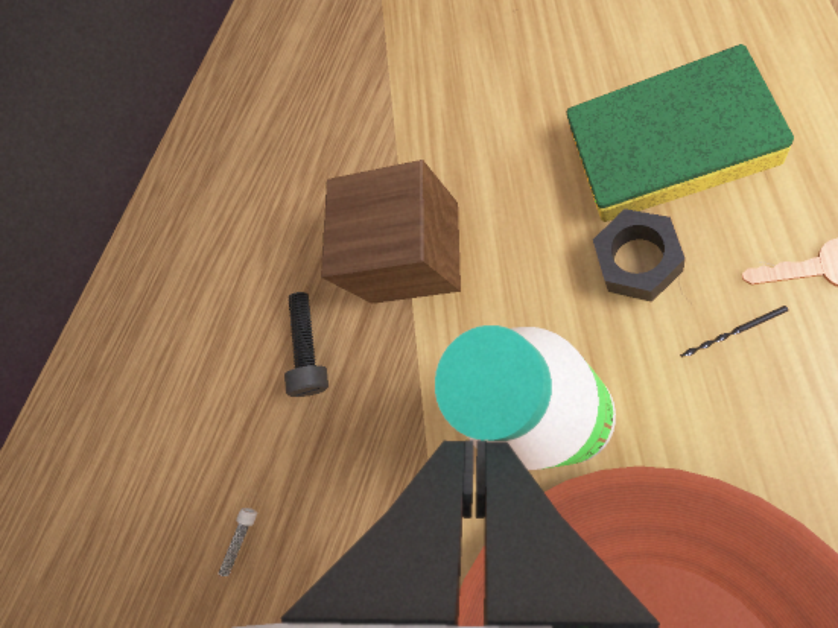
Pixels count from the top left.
**Question:** The key at pixel 829,263 — depth? Answer in cm. Tell me briefly.
**Answer:** Somewhere near 25.0 cm.

**Question:** Is the bolt at pixel 238,539 less than 30 cm from the gripper's fingertips?
**Answer:** yes

**Question:** For the fingertips to meet the cube at pixel 391,234, what sideways, vertical and forward/back shift is required? Answer in cm. Answer in a sentence.
**Answer:** Go 4.3 cm left, 0.2 cm up and 13.7 cm forward.

**Question:** Lateral offset direction of the bolt at pixel 304,352 relative to the TCP: left or right? Answer in a sentence.
**Answer:** I'm going with left.

**Question:** need to line the fingers up with the drill bit at pixel 738,330, which way, left or right? Answer in a sentence.
**Answer:** I'm going with right.

**Question:** State the lateral offset of the bottle at pixel 516,394 with respect to the gripper tips. Answer in cm. Tell me briefly.
**Answer:** 1.1 cm right, more or less.

